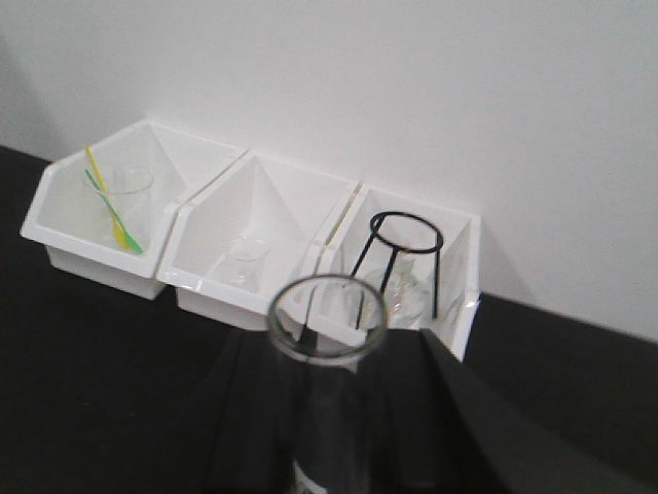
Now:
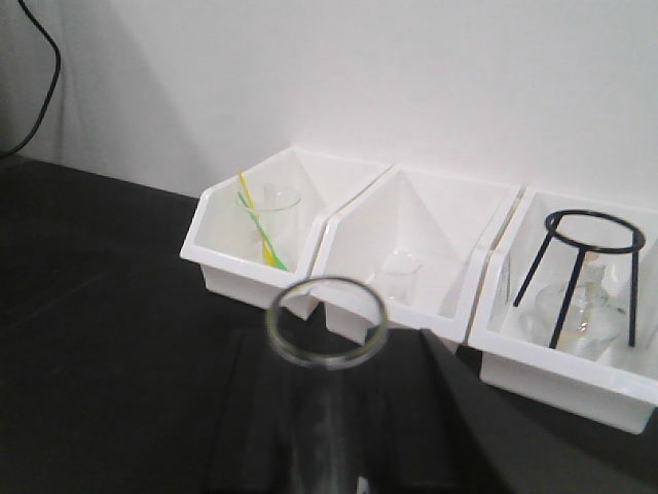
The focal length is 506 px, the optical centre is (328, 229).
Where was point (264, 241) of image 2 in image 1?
[115, 218]
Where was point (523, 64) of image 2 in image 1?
[366, 75]
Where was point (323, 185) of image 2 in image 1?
[179, 162]
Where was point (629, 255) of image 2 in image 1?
[432, 253]
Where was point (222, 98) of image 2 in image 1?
[69, 59]
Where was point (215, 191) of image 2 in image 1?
[60, 169]
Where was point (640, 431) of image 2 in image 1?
hidden
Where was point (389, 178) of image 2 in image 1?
[243, 164]
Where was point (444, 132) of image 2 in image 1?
[297, 125]
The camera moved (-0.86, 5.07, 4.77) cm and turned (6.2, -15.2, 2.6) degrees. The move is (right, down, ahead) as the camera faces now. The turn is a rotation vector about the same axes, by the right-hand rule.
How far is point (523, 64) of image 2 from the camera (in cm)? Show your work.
Match in image 1: (366, 75)
Lens distortion: small
Without the rotation = (366, 75) rotated by (-6.2, 15.2, -2.6) degrees = (498, 122)
Parallax in y = 122 - 64 = 58 px
Pixels from centre = 122 - 229 = -107 px
Depth = (focal length × move down - pixels from centre × move ahead) / parallax = (506 × 5.07 - (-107) × 4.77) / 58 = (2565.42 - (-510.39)) / 58 = 3075.81 / 58 = 53.0 cm
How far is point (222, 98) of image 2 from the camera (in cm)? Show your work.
Match in image 1: (69, 59)
Lens distortion: small
Without the rotation = (69, 59) rotated by (-6.2, 15.2, -2.6) degrees = (221, 138)
Parallax in y = 138 - 98 = 40 px
Pixels from centre = 138 - 229 = -91 px
Depth = (focal length × move down - pixels from centre × move ahead) / parallax = (506 × 5.07 - (-91) × 4.77) / 40 = (2565.42 - (-434.07)) / 40 = 2999.49 / 40 = 75.0 cm
